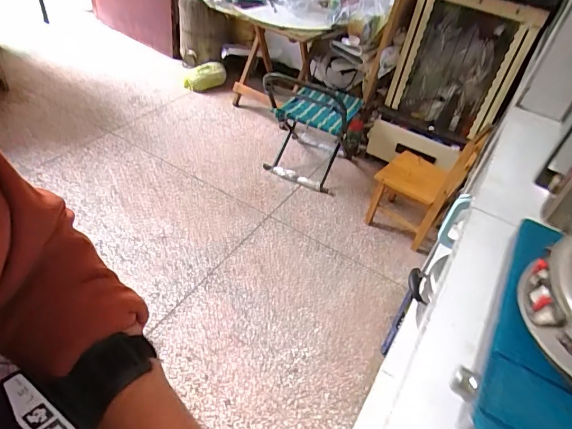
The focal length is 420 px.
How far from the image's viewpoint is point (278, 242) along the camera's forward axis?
190.5 cm

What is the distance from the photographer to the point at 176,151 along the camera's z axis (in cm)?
242.1

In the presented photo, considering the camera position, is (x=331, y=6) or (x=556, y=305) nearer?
(x=556, y=305)

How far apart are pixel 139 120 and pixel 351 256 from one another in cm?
166.5

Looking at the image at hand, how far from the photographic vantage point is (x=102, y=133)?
98.29 inches

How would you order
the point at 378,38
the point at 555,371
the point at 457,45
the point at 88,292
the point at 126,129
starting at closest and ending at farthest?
1. the point at 88,292
2. the point at 555,371
3. the point at 457,45
4. the point at 378,38
5. the point at 126,129

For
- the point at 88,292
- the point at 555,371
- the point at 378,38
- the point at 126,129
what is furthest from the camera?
the point at 126,129

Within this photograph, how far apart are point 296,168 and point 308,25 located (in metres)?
0.814

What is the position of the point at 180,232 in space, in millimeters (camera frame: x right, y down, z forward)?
(-474, 80, 1906)

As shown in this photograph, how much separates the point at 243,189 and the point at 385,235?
0.768 metres

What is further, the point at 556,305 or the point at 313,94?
the point at 313,94

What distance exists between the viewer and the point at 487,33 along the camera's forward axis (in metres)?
1.787

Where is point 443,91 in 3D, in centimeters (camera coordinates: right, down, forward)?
(75.9, -59.1, 204.2)

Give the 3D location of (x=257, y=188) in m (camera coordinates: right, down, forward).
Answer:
(-0.152, -0.135, 2.237)

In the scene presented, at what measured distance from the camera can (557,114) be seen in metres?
1.087

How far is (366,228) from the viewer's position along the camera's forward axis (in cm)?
208.6

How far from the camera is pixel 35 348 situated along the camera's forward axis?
271 millimetres

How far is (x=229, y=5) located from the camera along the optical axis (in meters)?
2.367

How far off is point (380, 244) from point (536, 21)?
1104mm

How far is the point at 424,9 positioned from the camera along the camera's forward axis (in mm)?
1814

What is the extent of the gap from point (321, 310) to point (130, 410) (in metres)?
1.448

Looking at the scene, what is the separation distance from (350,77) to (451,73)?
1.993 ft
